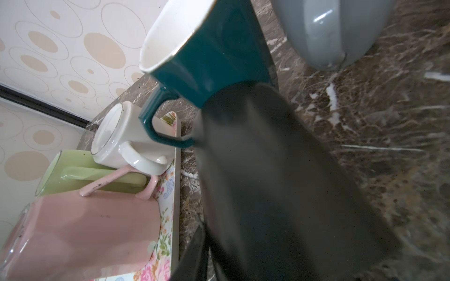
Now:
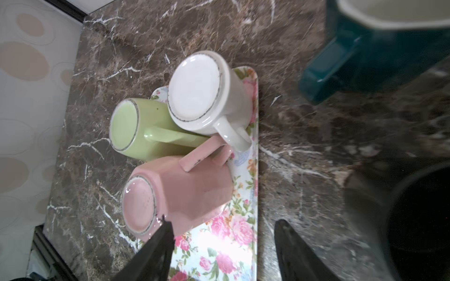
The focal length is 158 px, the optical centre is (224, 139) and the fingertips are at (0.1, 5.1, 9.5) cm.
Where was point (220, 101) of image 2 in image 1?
[120, 129]
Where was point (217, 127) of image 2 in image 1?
[121, 153]
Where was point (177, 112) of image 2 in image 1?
[94, 150]
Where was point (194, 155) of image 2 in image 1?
[97, 181]
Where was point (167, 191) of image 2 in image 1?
[42, 212]
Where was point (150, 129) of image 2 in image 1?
[67, 169]
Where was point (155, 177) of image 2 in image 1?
[38, 201]
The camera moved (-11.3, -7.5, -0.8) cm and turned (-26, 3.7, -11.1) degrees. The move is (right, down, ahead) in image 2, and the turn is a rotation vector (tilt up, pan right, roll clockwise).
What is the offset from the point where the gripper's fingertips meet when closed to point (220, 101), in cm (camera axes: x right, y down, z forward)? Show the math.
In image 1: (120, 129)
Lens distortion: small
Corrected for the turn = (120, 129) rotated by (26, -3.7, 11.1) degrees = (96, 19)
Disparity in x = 96 − 220 = -124 px
Pixels from centre = 96 − 224 = -128 px
Depth = (focal length × move right − pixels from centre × move ahead) ÷ disparity = (158 × (-11.3) − (-128) × (-0.8)) ÷ (-124) = (-1785.4 − 102.4) ÷ (-124) = -1887.8 ÷ (-124) = 15.2 cm
Right of the camera ≈ -0.3 cm
Down from the camera ≈ -3.4 cm
From the fingertips = (right, down, depth) − fingertips = (-0.3, -3.4, 15.2) − (0.1, 5.1, 9.5) = (-0.4, -8.5, 5.7) cm
Between the fingers? no
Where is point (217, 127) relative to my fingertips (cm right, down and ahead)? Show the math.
In image 1: (121, 153)
Lens distortion: small
Corrected for the turn = (121, 153) rotated by (26, -3.7, 11.1) degrees = (101, 52)
Disparity in x = 101 − 217 = -116 px
Pixels from centre = 101 − 224 = -123 px
Depth = (focal length × move right − pixels from centre × move ahead) ÷ disparity = (158 × (-11.3) − (-123) × (-0.8)) ÷ (-116) = (-1785.4 − 98.4) ÷ (-116) = -1883.8 ÷ (-116) = 16.2 cm
Right of the camera = (x − centre x) × depth ÷ focal length = (217 − 224) × 16.2 ÷ 158 = -0.7 cm
Down from the camera = (y − centre y) × depth ÷ focal length = (127 − 139) × 16.2 ÷ 158 = -1.2 cm
From the fingertips = (right, down, depth) − fingertips = (-0.7, -1.2, 16.2) − (0.1, 5.1, 9.5) = (-0.8, -6.3, 6.7) cm
Between the fingers? no
